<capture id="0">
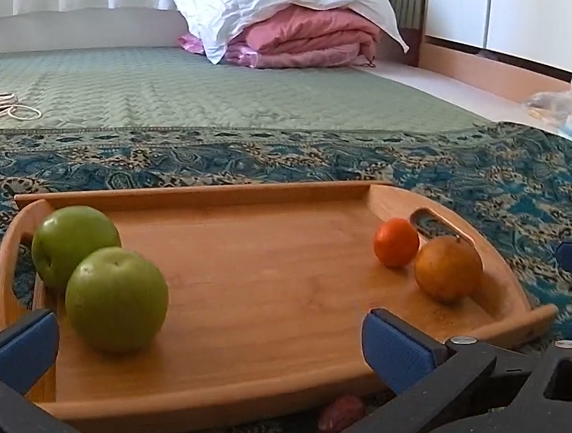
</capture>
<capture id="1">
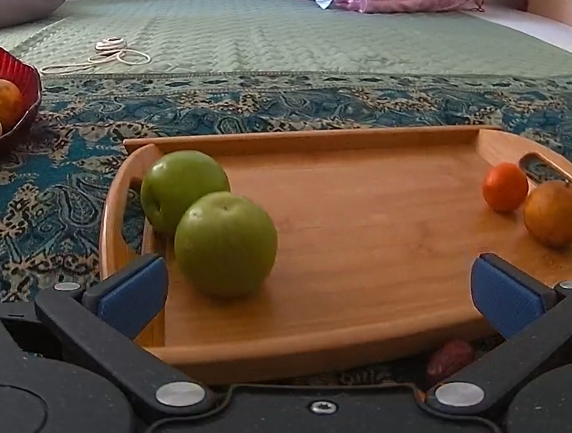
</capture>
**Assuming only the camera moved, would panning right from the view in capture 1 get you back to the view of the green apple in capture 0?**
Yes.

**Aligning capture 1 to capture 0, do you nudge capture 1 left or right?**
Left.

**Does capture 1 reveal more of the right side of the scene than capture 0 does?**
No.

